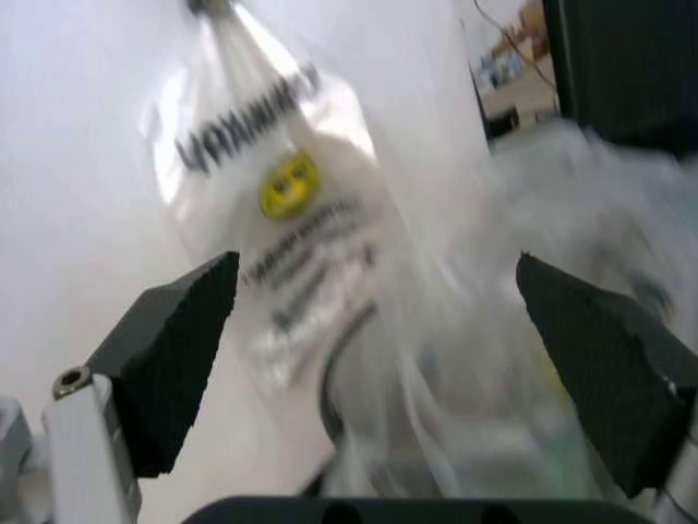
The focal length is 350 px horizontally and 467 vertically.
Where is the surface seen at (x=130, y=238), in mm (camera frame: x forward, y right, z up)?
(408, -252, 23)

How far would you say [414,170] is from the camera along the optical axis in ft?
2.159

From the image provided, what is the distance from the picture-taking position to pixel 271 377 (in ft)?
1.597

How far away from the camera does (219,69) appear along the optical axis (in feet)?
1.469

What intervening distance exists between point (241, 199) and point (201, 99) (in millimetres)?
102

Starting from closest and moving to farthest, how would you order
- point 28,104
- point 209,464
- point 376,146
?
point 28,104, point 209,464, point 376,146

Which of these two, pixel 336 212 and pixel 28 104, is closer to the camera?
pixel 28 104

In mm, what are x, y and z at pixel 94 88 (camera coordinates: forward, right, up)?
(391, -283, 147)

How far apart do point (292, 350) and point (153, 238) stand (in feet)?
0.692

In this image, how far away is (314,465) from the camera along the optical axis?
0.548m

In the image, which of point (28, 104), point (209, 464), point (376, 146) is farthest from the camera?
point (376, 146)

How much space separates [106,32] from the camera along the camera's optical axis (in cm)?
39.8

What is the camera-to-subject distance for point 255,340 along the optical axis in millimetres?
482

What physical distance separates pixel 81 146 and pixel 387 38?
1.595 ft

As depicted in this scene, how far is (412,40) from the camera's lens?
66.2 cm

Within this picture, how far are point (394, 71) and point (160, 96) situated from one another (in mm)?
391

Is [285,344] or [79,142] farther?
[285,344]

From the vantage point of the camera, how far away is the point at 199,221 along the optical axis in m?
0.434

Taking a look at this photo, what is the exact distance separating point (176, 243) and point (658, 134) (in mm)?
960

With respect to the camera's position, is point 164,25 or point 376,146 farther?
point 376,146

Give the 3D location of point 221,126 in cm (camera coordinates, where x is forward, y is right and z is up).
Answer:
(44.4, -15.8, 13.1)

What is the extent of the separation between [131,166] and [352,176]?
0.264 metres

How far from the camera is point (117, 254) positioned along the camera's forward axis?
15.85 inches
